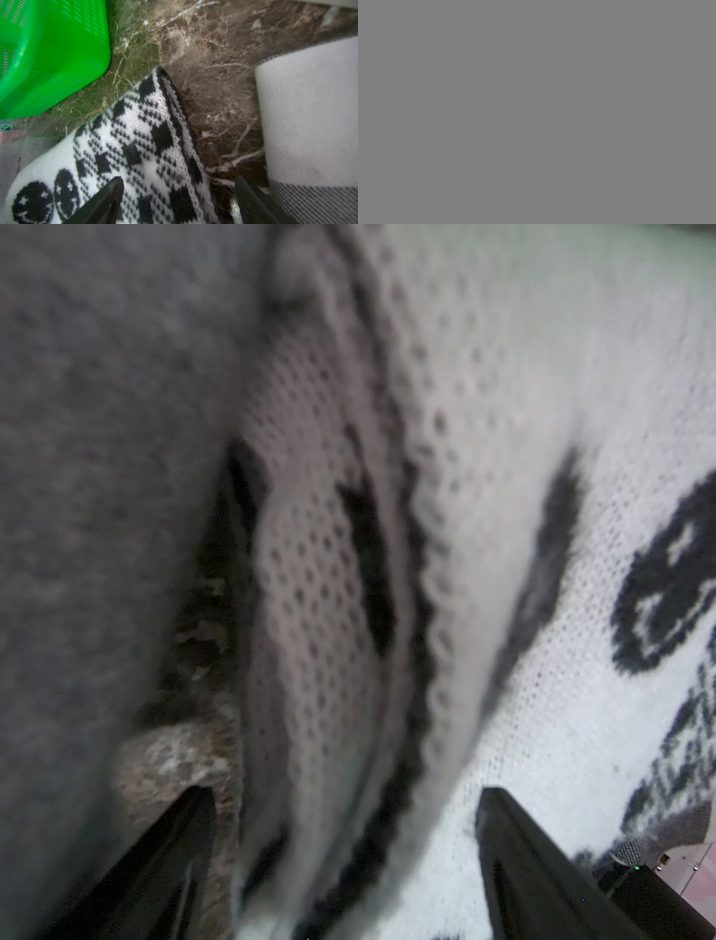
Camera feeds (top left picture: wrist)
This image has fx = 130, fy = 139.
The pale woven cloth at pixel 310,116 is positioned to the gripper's right.
